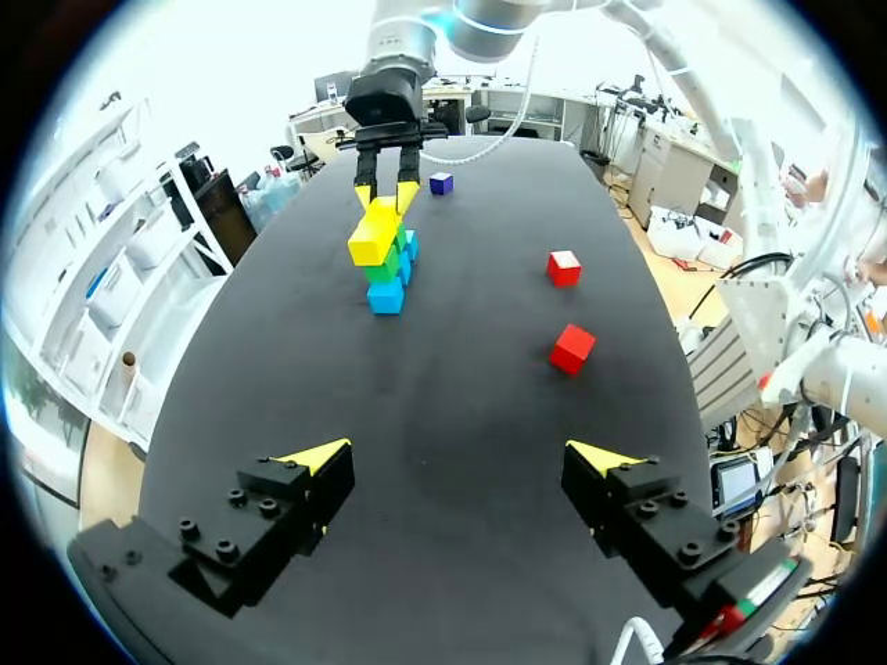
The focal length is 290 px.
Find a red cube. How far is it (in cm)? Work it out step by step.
Position in the image: (574, 345)
Endpoints: (561, 368), (583, 329)
Span in the image = √((583 − 561)² + (368 − 329)²) = 45 px
Actual span ≈ 4.2 cm
Depth = focal length × actual span ÷ span in the image = 290 × 4.2 ÷ 45 = 27.1 cm
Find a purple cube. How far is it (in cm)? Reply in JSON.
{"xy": [441, 180], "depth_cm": 45.1}
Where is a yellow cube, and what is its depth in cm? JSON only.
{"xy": [370, 241], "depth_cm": 25.6}
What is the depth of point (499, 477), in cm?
21.5
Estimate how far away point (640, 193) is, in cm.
164.3
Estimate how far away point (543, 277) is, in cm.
34.4
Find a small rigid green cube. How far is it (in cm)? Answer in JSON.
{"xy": [383, 273], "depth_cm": 29.0}
